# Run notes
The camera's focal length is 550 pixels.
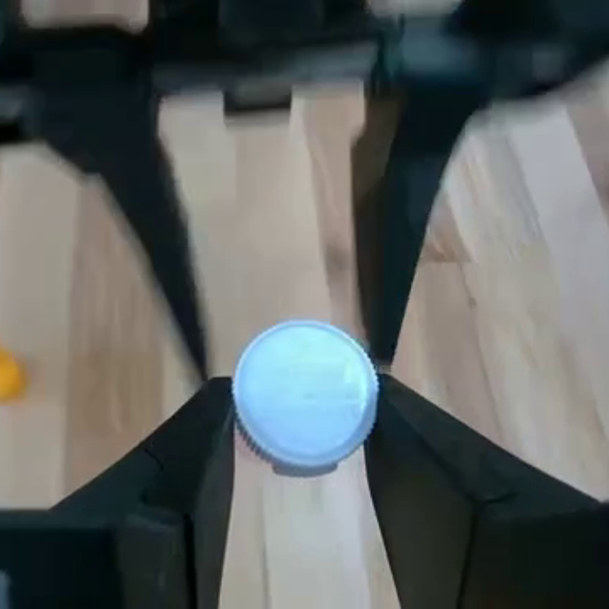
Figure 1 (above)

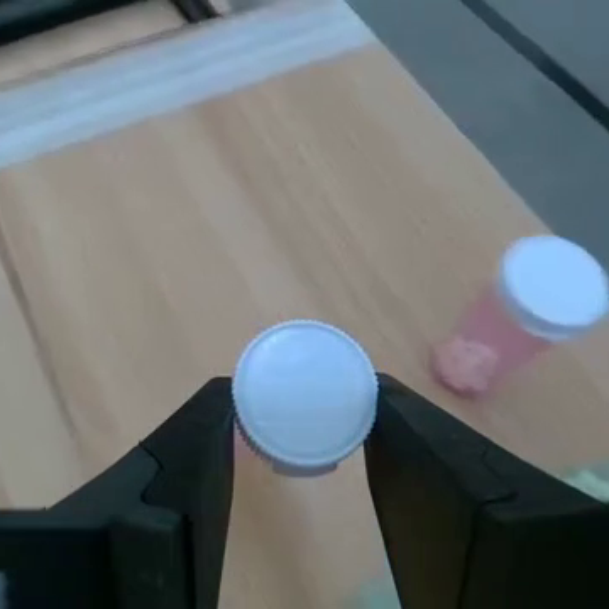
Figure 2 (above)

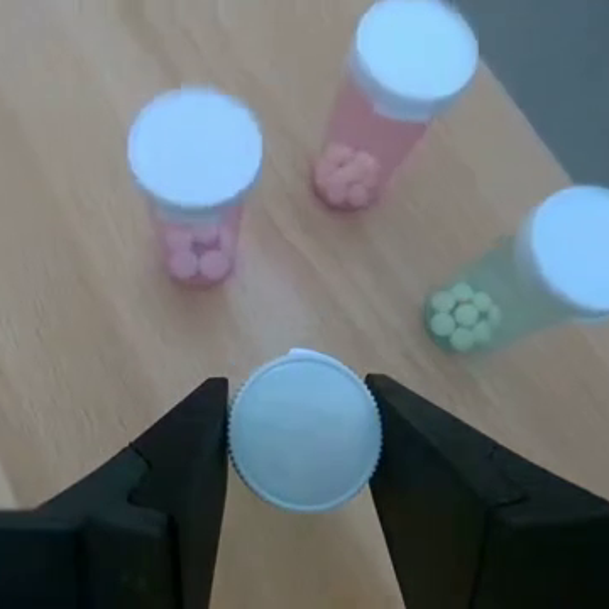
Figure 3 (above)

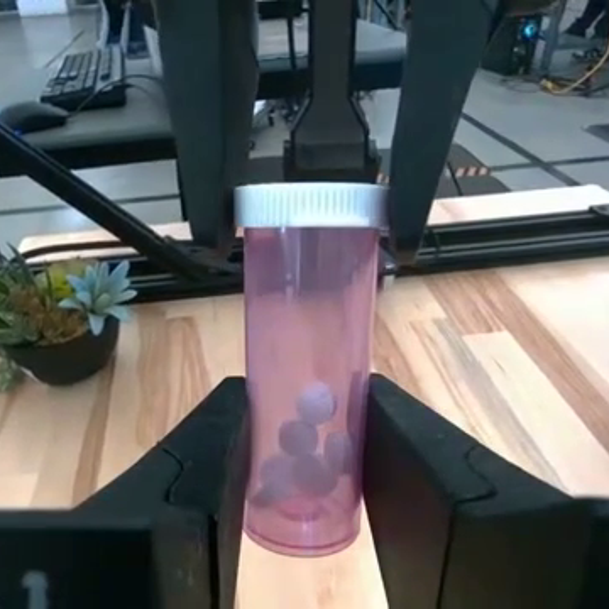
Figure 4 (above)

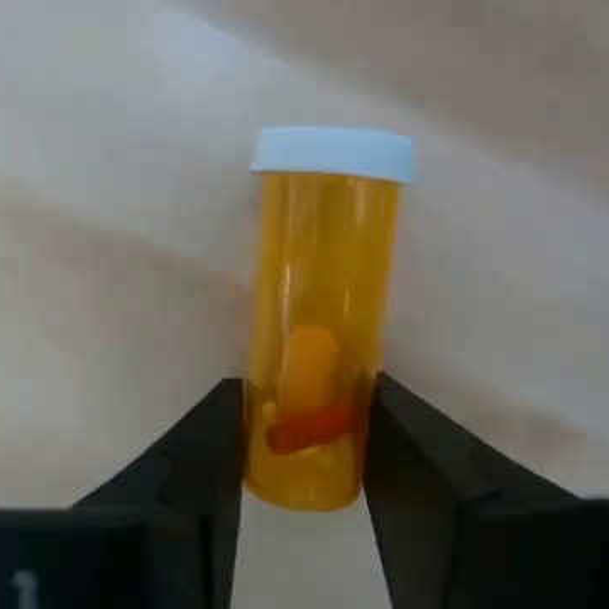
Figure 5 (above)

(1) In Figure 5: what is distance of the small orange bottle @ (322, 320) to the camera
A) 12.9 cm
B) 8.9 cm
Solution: B
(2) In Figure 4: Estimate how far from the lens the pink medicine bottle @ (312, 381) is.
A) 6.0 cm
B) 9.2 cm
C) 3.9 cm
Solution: B
